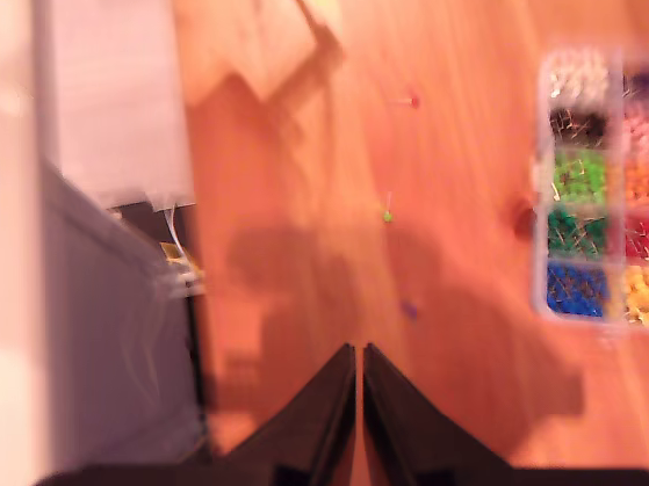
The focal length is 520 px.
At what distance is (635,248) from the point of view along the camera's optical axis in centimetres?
22.0

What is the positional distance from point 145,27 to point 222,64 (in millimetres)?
48

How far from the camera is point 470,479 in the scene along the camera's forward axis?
0.06 metres

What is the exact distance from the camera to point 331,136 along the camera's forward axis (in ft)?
0.84

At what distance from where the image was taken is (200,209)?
0.25 m

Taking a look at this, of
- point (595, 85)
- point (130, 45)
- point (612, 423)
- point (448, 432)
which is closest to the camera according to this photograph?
point (448, 432)

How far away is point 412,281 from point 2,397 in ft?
0.59

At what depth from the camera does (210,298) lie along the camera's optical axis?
24.2 cm

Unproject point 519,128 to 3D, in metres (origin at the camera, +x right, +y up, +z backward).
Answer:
(0.093, 0.055, -0.249)

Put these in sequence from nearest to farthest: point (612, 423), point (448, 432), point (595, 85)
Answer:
point (448, 432)
point (612, 423)
point (595, 85)

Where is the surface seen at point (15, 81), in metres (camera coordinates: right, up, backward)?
(-0.142, 0.074, -0.252)

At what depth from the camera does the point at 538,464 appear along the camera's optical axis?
0.21 m

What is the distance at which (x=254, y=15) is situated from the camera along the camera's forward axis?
0.916 feet

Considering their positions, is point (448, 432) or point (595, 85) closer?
point (448, 432)

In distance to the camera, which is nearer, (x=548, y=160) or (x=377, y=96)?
(x=548, y=160)

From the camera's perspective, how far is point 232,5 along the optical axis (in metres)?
0.28

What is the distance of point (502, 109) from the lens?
252 millimetres

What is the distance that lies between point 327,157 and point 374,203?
0.03 meters

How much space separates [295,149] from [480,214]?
0.09 meters

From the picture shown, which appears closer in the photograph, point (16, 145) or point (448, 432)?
point (448, 432)

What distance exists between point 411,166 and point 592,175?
81 millimetres

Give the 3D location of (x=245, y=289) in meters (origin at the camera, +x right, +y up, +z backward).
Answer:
(-0.036, -0.021, -0.242)

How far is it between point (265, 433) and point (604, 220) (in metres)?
0.20
